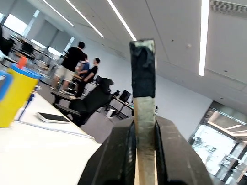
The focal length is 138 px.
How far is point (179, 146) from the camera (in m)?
0.063
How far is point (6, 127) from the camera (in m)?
0.468
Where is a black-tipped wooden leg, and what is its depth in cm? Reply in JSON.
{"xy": [143, 69], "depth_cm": 7.1}
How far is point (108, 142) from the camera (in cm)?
6.9
